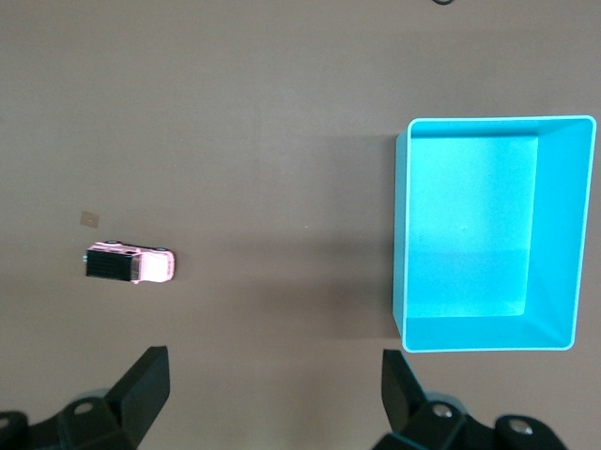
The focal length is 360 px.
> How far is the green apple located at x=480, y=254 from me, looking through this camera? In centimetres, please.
no green apple in this image
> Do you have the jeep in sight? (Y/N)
Y
